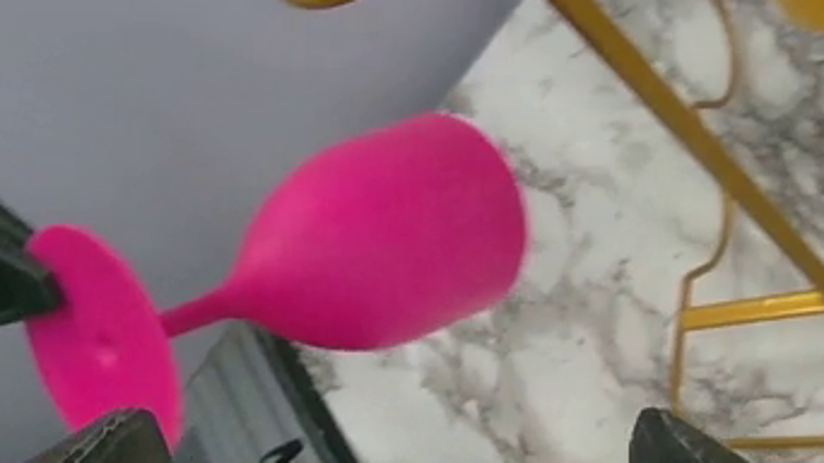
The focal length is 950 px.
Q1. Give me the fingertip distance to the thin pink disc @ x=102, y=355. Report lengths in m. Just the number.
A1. 0.147

